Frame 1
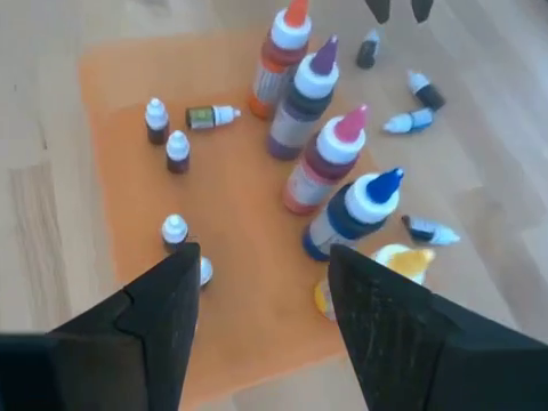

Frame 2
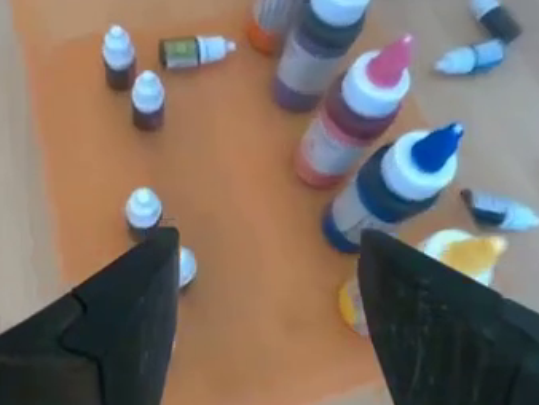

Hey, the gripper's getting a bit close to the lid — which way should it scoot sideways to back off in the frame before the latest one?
right
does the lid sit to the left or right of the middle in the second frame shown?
left
